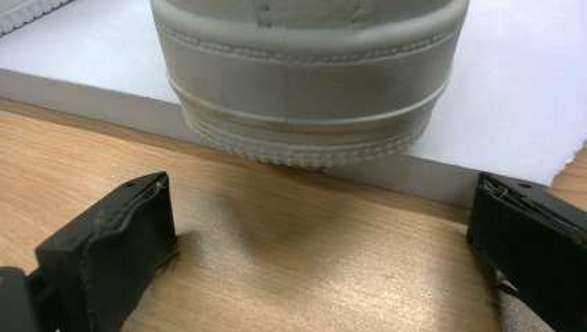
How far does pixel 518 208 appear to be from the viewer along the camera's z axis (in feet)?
0.228

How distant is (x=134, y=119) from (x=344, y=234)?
9.5 cm

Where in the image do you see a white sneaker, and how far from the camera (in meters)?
(305, 83), 0.060 meters

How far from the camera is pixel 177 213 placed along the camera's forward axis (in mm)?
103

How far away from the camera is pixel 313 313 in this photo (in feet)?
0.276

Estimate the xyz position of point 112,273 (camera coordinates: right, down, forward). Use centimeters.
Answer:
(-3.6, 2.2, 6.0)

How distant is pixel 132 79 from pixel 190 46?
0.071 m

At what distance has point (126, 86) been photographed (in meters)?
0.115

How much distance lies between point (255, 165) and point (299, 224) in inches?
1.19

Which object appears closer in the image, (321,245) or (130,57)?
(321,245)

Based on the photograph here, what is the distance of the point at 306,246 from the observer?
0.096 m

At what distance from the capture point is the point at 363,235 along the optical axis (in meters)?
0.098

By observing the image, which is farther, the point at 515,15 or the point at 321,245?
the point at 515,15

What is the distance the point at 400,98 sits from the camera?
0.066 metres

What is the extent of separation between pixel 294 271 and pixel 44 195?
9.4 centimetres

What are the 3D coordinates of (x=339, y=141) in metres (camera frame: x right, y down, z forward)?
(0.011, -0.006, 0.071)

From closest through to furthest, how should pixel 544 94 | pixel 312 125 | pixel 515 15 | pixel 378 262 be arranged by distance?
1. pixel 312 125
2. pixel 378 262
3. pixel 544 94
4. pixel 515 15

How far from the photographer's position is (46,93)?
12.7 centimetres
